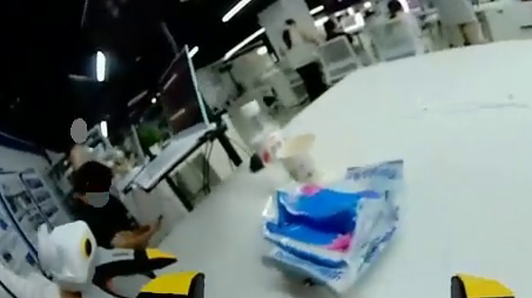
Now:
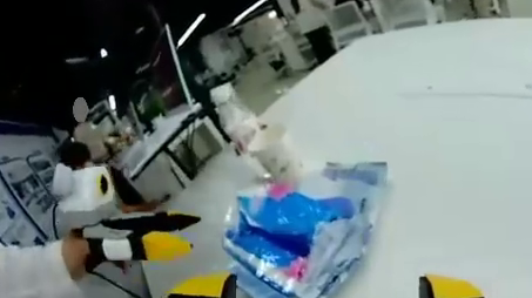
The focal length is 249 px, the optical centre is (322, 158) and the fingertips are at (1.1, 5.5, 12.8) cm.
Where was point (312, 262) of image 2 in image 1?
[356, 234]
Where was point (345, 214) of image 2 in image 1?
[376, 199]
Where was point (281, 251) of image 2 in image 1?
[320, 233]
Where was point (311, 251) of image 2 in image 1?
[356, 224]
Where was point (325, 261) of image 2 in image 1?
[365, 235]
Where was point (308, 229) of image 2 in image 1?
[351, 205]
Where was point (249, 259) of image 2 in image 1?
[291, 244]
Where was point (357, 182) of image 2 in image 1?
[379, 178]
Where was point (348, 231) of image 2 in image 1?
[378, 213]
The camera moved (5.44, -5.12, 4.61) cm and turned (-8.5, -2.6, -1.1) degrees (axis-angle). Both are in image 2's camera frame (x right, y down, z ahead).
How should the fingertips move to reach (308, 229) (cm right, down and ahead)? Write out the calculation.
In image 1: (351, 205)
Lens distortion: small
Without the rotation = (351, 205) rotated by (8.5, 2.6, 1.1) degrees = (361, 168)
Disparity in y = 168 - 229 = -61 px
Pixels from centre = 168 - 158 = 10 px
Depth = (focal length * move down - pixels from centre * move ahead) / disparity = (249 * (-5.12) - 10 * 4.61) / (-61) = (-1274.88 - 46.1) / (-61) = -1320.98 / (-61) = 21.7 cm
Right of the camera: about -1.3 cm
Down from the camera: about 6.3 cm
From the fingertips = (right, down, depth) - fingertips = (-1.3, 6.3, 21.7) - (1.1, 5.5, 12.8) = (-2.4, 0.8, 8.9) cm
Between the fingers? no
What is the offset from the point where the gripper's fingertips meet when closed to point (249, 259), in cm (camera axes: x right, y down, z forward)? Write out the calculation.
In image 1: (291, 244)
Lens distortion: too large to triangulate
Estimated depth: about 24.2 cm
Right of the camera: about -7.8 cm
Down from the camera: about 10.8 cm
From the fingertips = (right, down, depth) - fingertips = (-7.8, 10.8, 24.2) - (1.1, 5.5, 12.8) = (-8.9, 5.3, 11.4) cm
Between the fingers? no
